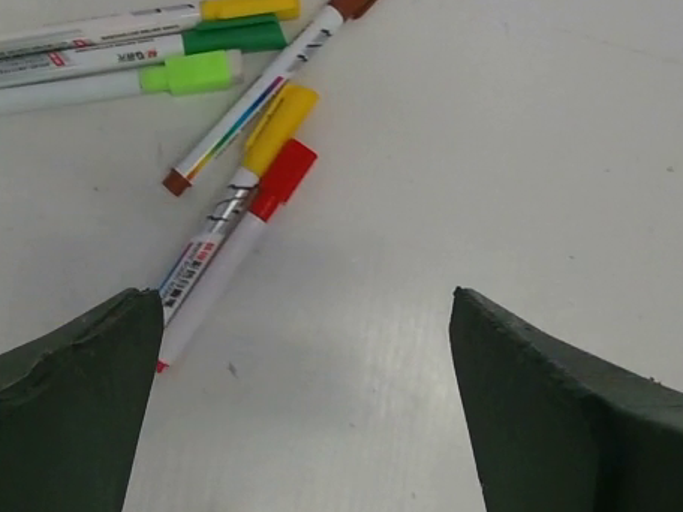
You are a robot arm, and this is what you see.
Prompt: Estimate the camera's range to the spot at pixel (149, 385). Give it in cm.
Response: Approx. 14.0 cm.

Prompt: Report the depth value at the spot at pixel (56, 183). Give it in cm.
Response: Approx. 22.4 cm.

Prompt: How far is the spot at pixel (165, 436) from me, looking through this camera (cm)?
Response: Approx. 22.7 cm.

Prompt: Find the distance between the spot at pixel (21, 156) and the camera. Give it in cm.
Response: Approx. 22.2 cm.

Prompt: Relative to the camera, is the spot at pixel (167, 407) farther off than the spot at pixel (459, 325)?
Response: Yes.

